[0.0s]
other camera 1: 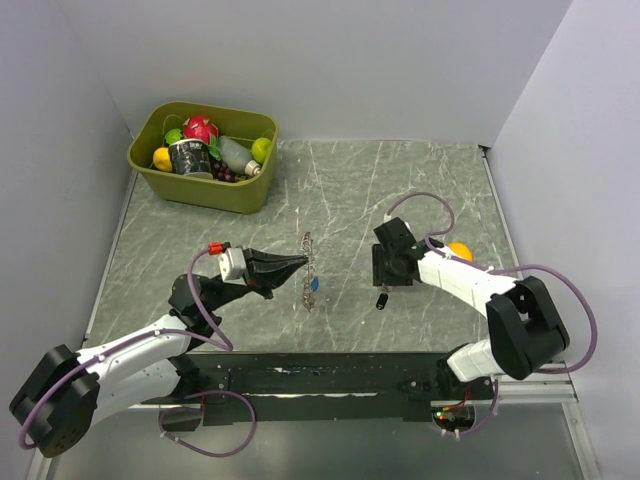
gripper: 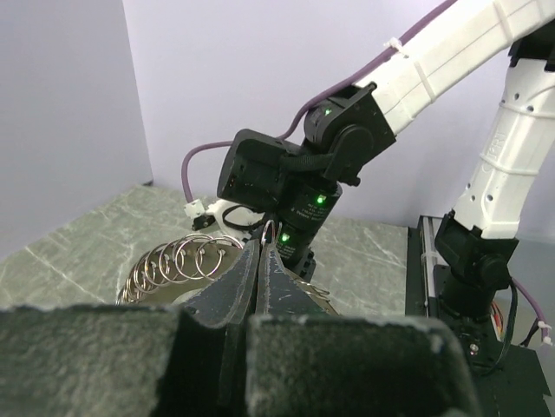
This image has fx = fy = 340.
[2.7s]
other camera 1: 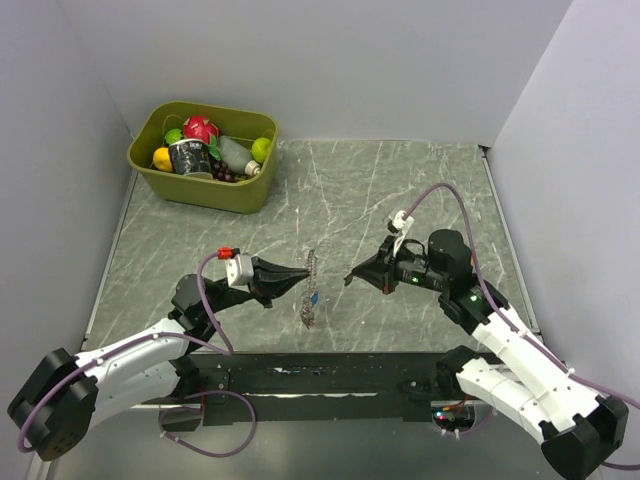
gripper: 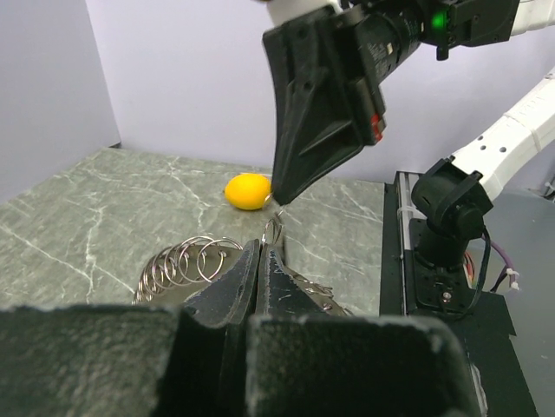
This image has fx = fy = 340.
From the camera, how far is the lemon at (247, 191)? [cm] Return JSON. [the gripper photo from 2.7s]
{"estimate_cm": 60.0}
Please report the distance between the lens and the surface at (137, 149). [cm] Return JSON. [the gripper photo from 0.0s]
{"estimate_cm": 89.6}
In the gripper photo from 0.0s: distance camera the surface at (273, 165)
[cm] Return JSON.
{"estimate_cm": 31.6}
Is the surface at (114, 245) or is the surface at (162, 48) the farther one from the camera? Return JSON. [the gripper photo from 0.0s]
{"estimate": "surface at (162, 48)"}
